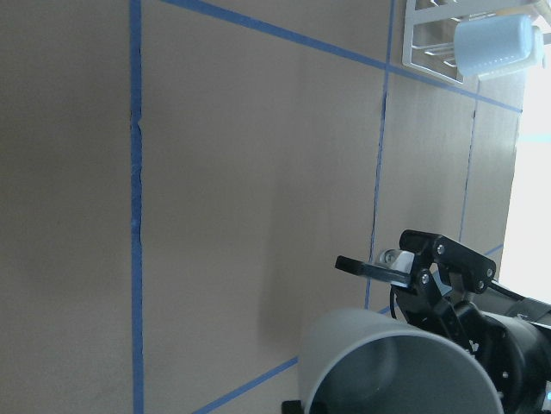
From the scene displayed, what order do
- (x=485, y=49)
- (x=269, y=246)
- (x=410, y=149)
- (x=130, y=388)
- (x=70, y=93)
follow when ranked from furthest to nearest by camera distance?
(x=410, y=149) > (x=485, y=49) > (x=269, y=246) > (x=130, y=388) > (x=70, y=93)

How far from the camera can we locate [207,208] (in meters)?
0.385

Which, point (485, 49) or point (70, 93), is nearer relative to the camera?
point (70, 93)

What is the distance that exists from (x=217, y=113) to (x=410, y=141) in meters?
0.406

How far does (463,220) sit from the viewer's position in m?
0.924

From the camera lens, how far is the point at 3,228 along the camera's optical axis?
265mm

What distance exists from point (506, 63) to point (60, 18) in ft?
1.858

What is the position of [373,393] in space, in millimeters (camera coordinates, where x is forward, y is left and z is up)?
(246, -60, -113)

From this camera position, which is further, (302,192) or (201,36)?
(302,192)

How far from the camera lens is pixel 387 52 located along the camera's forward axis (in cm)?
58.0

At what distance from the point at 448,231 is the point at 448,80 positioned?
31.6 centimetres

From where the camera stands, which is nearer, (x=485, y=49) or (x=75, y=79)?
(x=75, y=79)

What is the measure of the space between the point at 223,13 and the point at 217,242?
0.215m

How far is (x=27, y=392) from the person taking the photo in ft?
0.953

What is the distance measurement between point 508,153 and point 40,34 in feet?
3.860

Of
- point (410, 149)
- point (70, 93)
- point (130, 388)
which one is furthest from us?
point (410, 149)

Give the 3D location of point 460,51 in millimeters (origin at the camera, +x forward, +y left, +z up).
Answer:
(573, -264, 226)

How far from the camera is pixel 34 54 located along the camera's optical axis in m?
0.264

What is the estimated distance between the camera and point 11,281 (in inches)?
10.76

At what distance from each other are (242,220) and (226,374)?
0.170 meters

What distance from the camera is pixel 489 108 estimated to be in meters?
0.946

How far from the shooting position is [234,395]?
0.450 meters

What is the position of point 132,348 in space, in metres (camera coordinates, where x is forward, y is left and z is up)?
(0.348, 0.125, -0.121)
